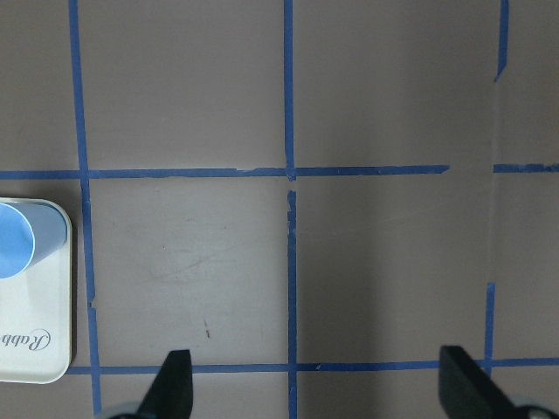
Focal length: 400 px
Input: What depth would a depth sensor at the camera report for the spot at pixel (281, 292)?
Output: The z-distance from the camera to the spot at pixel (281, 292) is 487 millimeters.
Input: How far off is the spot at pixel (295, 117) from the spot at pixel (343, 319)?
Output: In the real scene, the spot at pixel (343, 319) and the spot at pixel (295, 117) are separated by 248 millimeters, point to point.
Input: how far away is the spot at pixel (334, 56) from the spot at pixel (94, 27)
Output: Measured in 3D, the distance from the spot at pixel (94, 27) to the spot at pixel (334, 56) is 271 millimeters.
Input: What's the z-distance of the spot at pixel (94, 27) from the camera?
Output: From the lens, the spot at pixel (94, 27) is about 452 millimeters away.
